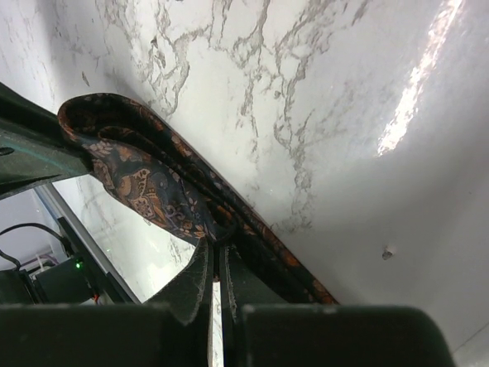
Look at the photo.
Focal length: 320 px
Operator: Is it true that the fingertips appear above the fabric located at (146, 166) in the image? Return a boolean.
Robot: false
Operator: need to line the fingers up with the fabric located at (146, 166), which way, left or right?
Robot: left
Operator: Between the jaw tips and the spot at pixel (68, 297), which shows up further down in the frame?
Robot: the spot at pixel (68, 297)
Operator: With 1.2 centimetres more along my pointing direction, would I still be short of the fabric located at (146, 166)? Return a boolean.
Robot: true
